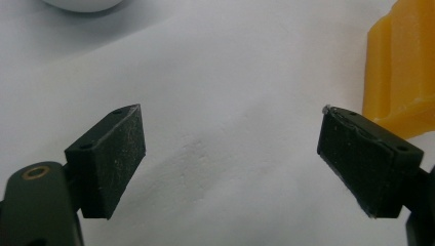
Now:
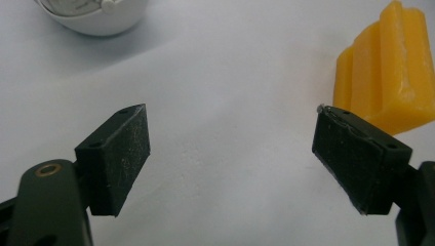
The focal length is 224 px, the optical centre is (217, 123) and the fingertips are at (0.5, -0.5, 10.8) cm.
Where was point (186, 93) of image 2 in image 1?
[188, 78]
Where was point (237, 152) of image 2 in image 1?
[249, 145]
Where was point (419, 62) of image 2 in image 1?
out of view
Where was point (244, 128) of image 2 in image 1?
[257, 117]
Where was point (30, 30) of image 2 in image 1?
[8, 8]
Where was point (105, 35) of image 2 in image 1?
[92, 11]
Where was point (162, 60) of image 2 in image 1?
[160, 40]
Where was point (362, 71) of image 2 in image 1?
[406, 43]
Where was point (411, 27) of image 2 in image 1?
out of view
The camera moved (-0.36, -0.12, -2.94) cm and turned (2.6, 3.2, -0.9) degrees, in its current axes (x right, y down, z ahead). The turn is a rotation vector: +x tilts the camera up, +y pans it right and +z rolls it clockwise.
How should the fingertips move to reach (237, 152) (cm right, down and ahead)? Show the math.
Same point in image 1: (249, 145)
Lens distortion: small
Without the rotation = (249, 145) rotated by (-2.6, -3.2, 0.9) degrees = (236, 156)
Parallax in y = 156 - 152 = 4 px, too small to triangulate
Depth by eye ≈ 17.6 cm
Right of the camera = (x - centre x) × depth / focal length = (237 - 217) × 17.6 / 224 = 1.6 cm
Down from the camera = (y - centre y) × depth / focal length = (152 - 123) × 17.6 / 224 = 2.3 cm
Offset = (right, down, depth) - fingertips = (1.6, 2.3, 17.6) - (0.5, -0.5, 10.8) = (1.1, 2.8, 6.8) cm
Between the fingers? no
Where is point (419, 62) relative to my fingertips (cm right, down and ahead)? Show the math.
Same point in image 1: out of view, so can't triangulate
Depth by eye ≈ 15.1 cm
Right of the camera ≈ 13.8 cm
Down from the camera ≈ -4.2 cm
Offset = (right, down, depth) - fingertips = (13.8, -4.2, 15.1) - (0.5, -0.5, 10.8) = (13.3, -3.7, 4.3) cm
Between the fingers? no
